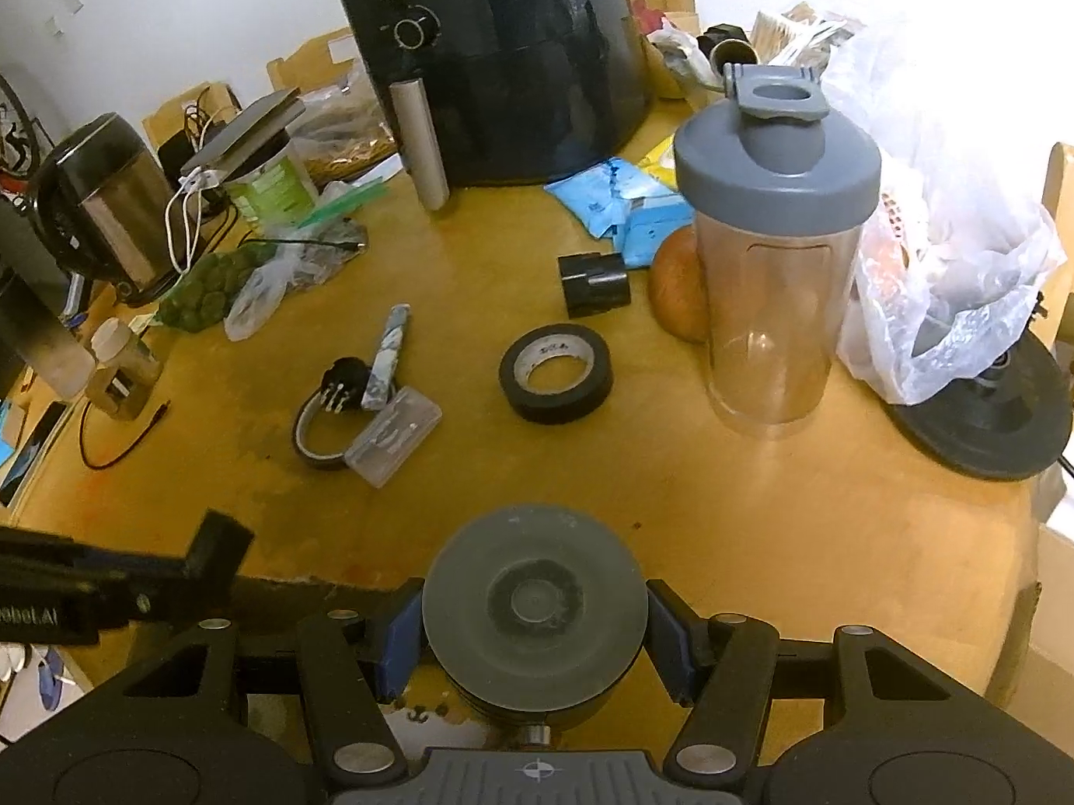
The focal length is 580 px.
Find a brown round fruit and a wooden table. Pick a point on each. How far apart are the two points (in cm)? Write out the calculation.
Brown round fruit: at (680, 297), depth ≈ 34.3 cm
Wooden table: at (700, 471), depth ≈ 32.2 cm
Gap across the image ≈ 10.6 cm
Depth gap = 34.3 − 32.2 = 2.1 cm
Total distance = √(gap across the image² + depth gap²) = √(10.6² + 2.1²) = 10.8 cm
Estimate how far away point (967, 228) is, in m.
0.293
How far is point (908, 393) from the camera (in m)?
0.259
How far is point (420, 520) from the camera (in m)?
0.349
